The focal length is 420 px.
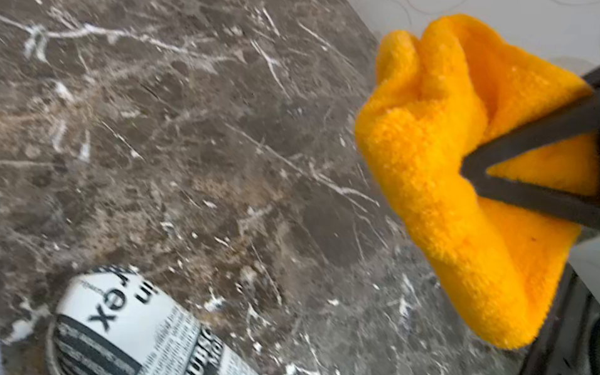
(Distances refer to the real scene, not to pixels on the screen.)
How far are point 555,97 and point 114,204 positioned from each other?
0.717ft

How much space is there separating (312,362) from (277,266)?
0.06 meters

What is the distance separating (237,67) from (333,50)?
7.67 inches

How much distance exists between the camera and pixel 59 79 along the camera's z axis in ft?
0.81

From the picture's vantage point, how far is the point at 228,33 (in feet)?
1.37

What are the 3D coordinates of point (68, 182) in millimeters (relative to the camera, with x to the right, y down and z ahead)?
(-129, -4, 214)

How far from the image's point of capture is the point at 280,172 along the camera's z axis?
0.36 metres

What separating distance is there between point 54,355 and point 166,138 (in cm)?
16.9

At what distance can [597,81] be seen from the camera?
241mm

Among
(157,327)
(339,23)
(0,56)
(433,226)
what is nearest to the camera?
(157,327)

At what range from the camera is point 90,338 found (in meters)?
0.15

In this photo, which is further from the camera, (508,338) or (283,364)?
(283,364)

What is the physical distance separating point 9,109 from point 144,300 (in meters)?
0.14

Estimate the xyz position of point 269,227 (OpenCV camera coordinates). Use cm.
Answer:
(-2.4, 2.8, 31.4)

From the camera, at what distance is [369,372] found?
30.9 cm

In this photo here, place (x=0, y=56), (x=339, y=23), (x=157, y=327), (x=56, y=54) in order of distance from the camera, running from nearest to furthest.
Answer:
(x=157, y=327), (x=0, y=56), (x=56, y=54), (x=339, y=23)

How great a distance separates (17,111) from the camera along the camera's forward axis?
0.21 meters

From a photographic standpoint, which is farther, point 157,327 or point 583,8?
point 583,8

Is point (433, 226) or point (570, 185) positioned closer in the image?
point (433, 226)

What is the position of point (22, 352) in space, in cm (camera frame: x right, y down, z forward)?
(-12.0, 6.8, 15.6)

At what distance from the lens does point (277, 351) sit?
10.24 inches

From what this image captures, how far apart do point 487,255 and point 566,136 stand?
2.33 inches

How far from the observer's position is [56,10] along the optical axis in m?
0.28
